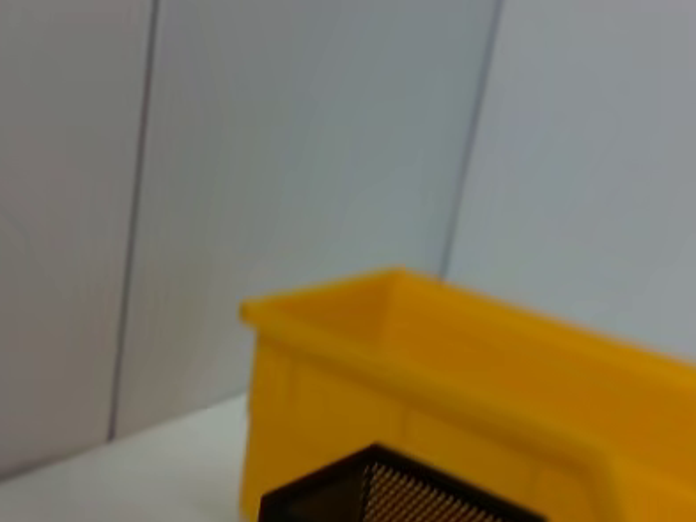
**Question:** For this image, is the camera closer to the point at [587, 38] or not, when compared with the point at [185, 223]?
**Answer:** no

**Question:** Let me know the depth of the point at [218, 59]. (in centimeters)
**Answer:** 60.5 centimetres

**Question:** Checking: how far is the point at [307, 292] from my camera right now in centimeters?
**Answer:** 53.9 centimetres

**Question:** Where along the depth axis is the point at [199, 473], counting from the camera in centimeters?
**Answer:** 59.1 centimetres

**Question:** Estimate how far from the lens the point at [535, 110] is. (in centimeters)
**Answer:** 89.7 centimetres

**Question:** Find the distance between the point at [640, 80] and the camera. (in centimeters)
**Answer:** 85.9 centimetres

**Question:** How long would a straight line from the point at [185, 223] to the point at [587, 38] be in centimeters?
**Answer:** 40.5 centimetres

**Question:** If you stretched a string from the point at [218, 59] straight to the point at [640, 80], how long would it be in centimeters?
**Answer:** 38.9 centimetres

